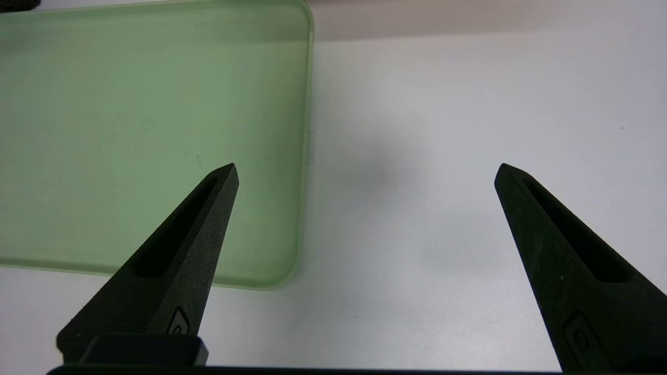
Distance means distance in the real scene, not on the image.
A straight line from the spot at pixel x=525, y=230 to the spot at pixel x=618, y=111 would be 25cm long.
The distance of the spot at pixel x=101, y=155 from the spot at pixel x=399, y=87 is about 30cm.
Looking at the spot at pixel x=399, y=87 and the spot at pixel x=63, y=81, what sits nearer the lens is the spot at pixel x=399, y=87.
Of the spot at pixel x=618, y=111 and the spot at pixel x=101, y=155, the one nearer the lens is the spot at pixel x=618, y=111.
Between the spot at pixel x=63, y=81 and the spot at pixel x=241, y=188, the distance is 24cm.
From the camera's viewpoint, the closer of the spot at pixel x=525, y=230 and the spot at pixel x=241, y=188 is the spot at pixel x=525, y=230.
The distance between the camera and the spot at pixel x=130, y=186 comes out to 33cm.
